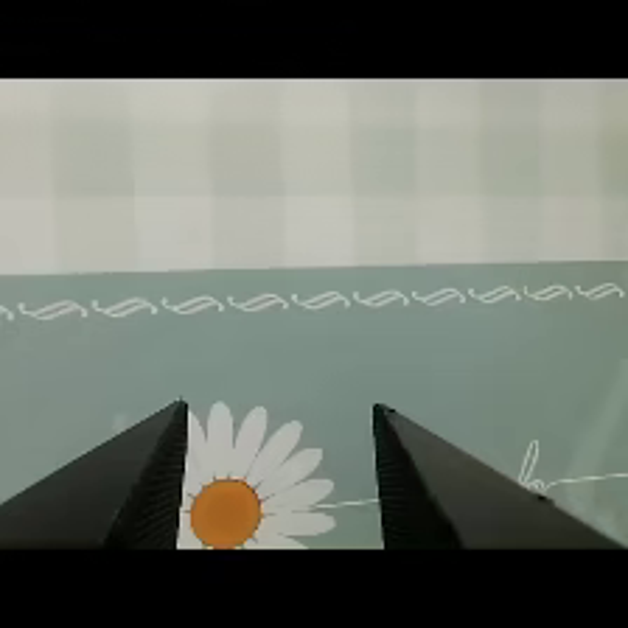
Query: How far off is the point at (584, 455) from whoever took this picture?
[A] 40.4 cm [B] 155.9 cm [C] 63.4 cm [D] 99.4 cm
Result: [A]
Query: If I'm looking through this camera, how far away is the point at (309, 107)?
[A] 388.0 cm [B] 176.6 cm [C] 36.6 cm [D] 80.4 cm
Result: [C]
Query: Where along the depth axis is the point at (332, 186), counting from the camera?
[A] 36.8 cm [B] 56.9 cm [C] 135.4 cm [D] 87.7 cm
Result: [A]
Query: In this picture, how far from the camera is the point at (23, 377)?
[A] 33.2 cm [B] 19.8 cm
Result: [A]
